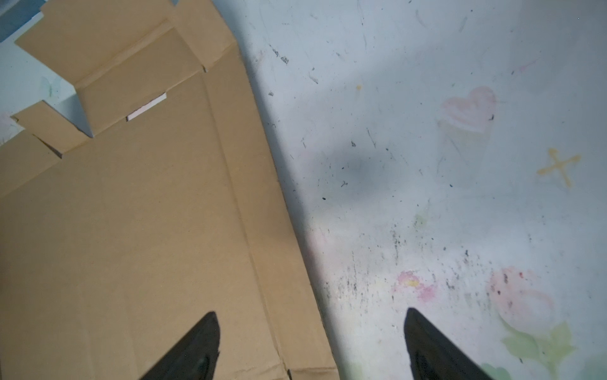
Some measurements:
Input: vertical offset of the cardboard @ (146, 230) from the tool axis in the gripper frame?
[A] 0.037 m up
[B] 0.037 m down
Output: B
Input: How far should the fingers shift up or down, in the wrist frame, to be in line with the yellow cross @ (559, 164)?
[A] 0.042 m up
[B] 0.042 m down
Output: A
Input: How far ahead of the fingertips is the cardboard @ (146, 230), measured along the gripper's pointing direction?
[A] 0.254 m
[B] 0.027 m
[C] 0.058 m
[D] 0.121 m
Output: D
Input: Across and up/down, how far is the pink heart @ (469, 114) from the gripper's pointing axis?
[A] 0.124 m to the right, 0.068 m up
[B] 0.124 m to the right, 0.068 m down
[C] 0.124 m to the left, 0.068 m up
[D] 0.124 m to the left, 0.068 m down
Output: A
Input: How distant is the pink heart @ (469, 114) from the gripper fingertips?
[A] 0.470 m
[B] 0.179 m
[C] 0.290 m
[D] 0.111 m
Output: B
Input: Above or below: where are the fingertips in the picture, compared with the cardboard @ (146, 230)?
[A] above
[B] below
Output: B
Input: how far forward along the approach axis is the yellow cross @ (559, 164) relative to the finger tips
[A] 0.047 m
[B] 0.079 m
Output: B
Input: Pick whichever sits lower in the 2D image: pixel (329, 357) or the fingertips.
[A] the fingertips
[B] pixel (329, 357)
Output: B
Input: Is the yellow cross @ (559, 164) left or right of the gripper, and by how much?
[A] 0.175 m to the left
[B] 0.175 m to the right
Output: B
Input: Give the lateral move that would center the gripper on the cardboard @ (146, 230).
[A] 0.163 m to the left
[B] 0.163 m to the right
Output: A
